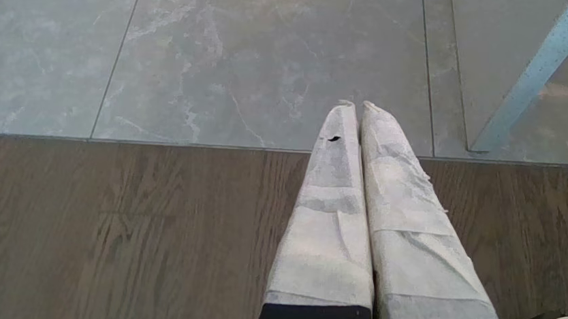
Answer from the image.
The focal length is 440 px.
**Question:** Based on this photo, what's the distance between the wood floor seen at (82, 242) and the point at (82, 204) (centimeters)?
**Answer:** 6.7 centimeters

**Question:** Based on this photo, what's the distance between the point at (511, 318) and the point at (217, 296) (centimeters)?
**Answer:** 44.9 centimeters

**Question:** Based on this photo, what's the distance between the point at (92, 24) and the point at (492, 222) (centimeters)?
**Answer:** 88.0 centimeters

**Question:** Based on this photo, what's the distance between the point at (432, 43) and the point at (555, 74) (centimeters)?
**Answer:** 24.9 centimeters

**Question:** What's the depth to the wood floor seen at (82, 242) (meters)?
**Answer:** 0.746 meters

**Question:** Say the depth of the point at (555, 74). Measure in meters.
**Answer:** 0.834 meters

